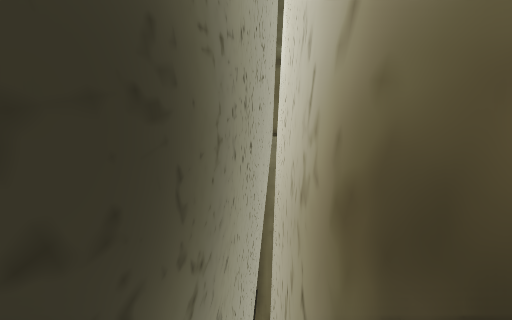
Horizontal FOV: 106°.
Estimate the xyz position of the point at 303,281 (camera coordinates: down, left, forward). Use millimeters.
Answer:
(73, -28, 116)

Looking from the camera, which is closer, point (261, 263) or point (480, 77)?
point (480, 77)

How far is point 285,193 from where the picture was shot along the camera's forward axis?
1.075ft

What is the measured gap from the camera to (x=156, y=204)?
13.3cm

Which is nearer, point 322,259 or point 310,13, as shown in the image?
point 322,259

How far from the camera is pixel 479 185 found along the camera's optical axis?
0.020 meters

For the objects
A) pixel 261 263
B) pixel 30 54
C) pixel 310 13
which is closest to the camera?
pixel 30 54

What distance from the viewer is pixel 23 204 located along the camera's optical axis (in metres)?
0.062

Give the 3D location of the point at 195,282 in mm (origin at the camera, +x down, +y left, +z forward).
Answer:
(134, 66, 211)

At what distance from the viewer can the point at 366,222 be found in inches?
1.68

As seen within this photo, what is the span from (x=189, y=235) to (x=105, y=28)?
16.8 centimetres

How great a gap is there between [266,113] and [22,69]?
55.81 inches

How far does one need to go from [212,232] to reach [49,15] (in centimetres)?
24.6

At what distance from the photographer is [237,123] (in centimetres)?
39.3

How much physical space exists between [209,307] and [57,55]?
0.311 meters

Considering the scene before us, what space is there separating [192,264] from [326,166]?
0.187 m

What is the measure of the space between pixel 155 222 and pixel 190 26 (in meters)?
0.164

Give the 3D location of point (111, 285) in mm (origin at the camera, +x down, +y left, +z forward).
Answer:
(64, 73, 98)

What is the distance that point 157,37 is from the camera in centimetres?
12.5

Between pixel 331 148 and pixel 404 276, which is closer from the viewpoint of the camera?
pixel 404 276

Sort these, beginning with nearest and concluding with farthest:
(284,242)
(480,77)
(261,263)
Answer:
(480,77)
(284,242)
(261,263)

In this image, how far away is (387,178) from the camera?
3.6 cm

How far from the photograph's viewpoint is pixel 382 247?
3.6 centimetres
